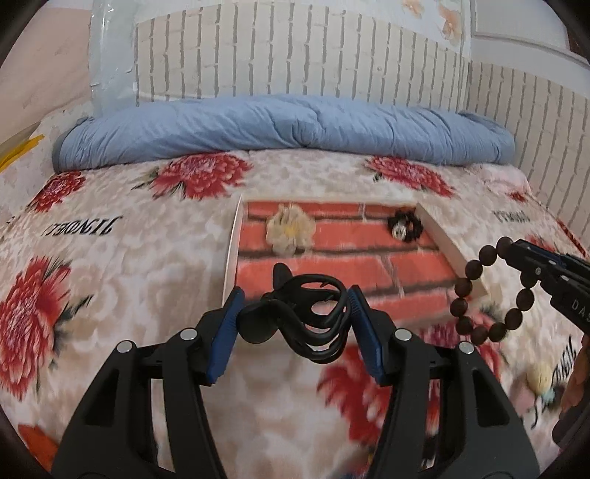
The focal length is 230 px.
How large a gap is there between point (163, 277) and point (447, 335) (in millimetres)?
353

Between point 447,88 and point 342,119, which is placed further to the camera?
point 447,88

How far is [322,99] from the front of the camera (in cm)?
70.8

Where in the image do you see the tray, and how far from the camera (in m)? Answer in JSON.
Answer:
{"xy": [453, 251], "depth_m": 0.295}

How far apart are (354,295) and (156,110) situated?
31.71 inches

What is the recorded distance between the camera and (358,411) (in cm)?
14.9

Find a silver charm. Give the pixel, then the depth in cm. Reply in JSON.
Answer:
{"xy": [401, 227], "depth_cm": 33.9}

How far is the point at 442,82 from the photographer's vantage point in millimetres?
876

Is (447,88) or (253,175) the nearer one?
(253,175)

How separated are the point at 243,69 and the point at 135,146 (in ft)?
1.94

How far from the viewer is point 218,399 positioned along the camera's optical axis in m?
0.15

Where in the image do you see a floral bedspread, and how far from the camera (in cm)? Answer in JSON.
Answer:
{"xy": [110, 294], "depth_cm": 21.0}

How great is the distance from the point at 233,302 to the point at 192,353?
0.04m

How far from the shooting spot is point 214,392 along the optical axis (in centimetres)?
15.3

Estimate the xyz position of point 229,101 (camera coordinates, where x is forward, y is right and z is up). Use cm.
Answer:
(61.5, -20.6, 42.1)

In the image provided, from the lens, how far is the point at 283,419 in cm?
14.2

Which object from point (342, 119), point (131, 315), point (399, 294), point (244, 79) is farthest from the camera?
point (244, 79)

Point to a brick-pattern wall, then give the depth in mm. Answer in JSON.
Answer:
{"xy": [295, 59], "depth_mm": 793}

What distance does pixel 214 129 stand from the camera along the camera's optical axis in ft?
1.85

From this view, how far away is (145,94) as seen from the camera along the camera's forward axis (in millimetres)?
750

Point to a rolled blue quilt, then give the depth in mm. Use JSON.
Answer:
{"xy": [288, 125], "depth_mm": 596}

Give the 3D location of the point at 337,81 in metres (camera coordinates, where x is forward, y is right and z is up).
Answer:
(0.880, 0.198, 0.715)
